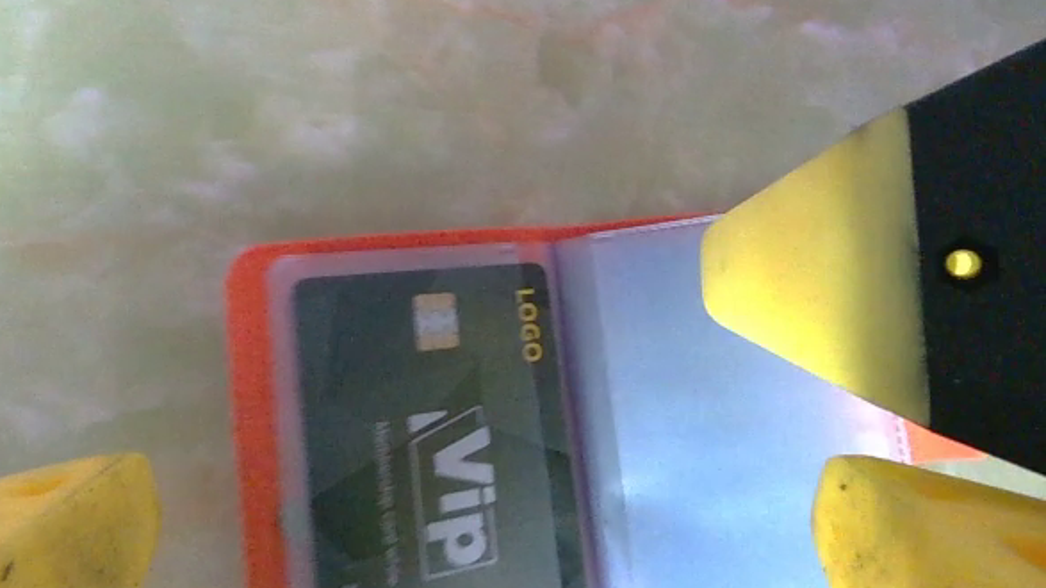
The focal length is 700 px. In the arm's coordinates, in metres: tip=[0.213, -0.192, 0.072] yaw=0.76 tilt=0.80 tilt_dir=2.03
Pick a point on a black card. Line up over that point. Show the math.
Black card: at (437, 453)
Where the gripper would land: (419, 434)
Offset right in the image ≈ 0.004 m
Offset up in the image ≈ -0.003 m
Image right, in the arm's axes = (cos(yaw), sin(yaw)) = (cos(0.76), sin(0.76)) = (0.725, 0.689)
Image up, in the arm's axes = (-sin(yaw), cos(yaw)) = (-0.689, 0.725)
Move = offset right × image right + offset up × image up = 0.004 × (0.725, 0.689) + (-0.003) × (-0.689, 0.725) = (0.005, 0.001) m
New position = tip + move = (0.213, -0.192) + (0.005, 0.001) = (0.218, -0.191) m
Length of the move = √(0.005² + 0.001²) = 0.005 m
Lined up to begin with (within 0.02 m)? 0.005 < 0.02, so yes
